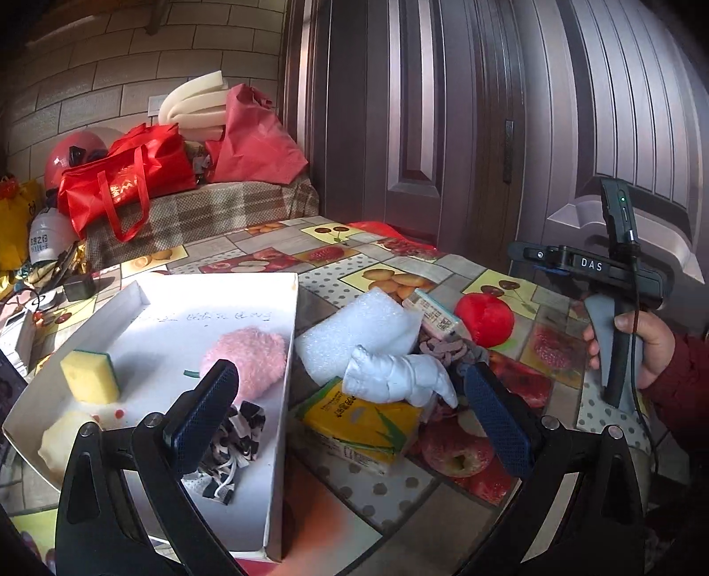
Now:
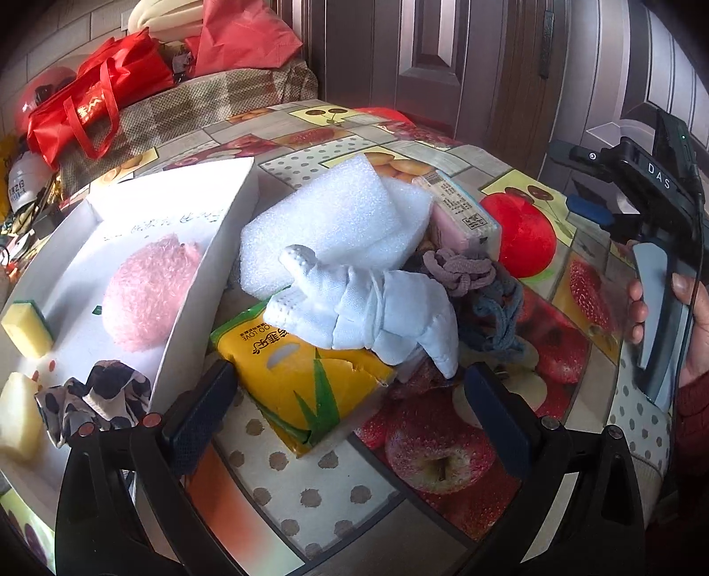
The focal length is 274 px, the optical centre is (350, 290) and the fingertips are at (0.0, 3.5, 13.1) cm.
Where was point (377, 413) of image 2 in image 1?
[416, 435]
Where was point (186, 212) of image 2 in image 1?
[239, 310]
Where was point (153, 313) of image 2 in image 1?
[256, 376]
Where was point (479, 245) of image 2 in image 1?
[451, 336]
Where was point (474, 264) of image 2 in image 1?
[452, 345]
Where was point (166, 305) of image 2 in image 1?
[264, 372]
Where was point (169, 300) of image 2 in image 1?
[266, 369]
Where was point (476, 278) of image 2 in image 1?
[455, 353]
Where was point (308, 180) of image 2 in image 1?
[334, 295]
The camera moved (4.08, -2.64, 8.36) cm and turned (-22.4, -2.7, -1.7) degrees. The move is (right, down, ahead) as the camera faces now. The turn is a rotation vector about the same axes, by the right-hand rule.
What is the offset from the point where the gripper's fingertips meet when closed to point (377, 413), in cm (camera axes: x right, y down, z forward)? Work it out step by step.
In image 1: (416, 435)
Lens distortion: too large to triangulate
Estimated depth ≈ 12.0 cm
Right of the camera ≈ 1.3 cm
Down from the camera ≈ 5.8 cm
From the fingertips = (right, down, depth) - fingertips = (1.3, 5.8, 12.0) - (0.0, 3.5, 13.1) = (1.3, 2.3, -1.1) cm
Would the fingertips close on that exact spot? no
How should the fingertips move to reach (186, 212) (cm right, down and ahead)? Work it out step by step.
In image 1: (239, 310)
Lens distortion: too large to triangulate
Estimated depth ≈ 23.2 cm
Right of the camera ≈ -16.5 cm
Down from the camera ≈ -7.9 cm
From the fingertips = (right, down, depth) - fingertips = (-16.5, -7.9, 23.2) - (0.0, 3.5, 13.1) = (-16.5, -11.4, 10.1) cm
Would the fingertips close on that exact spot? no
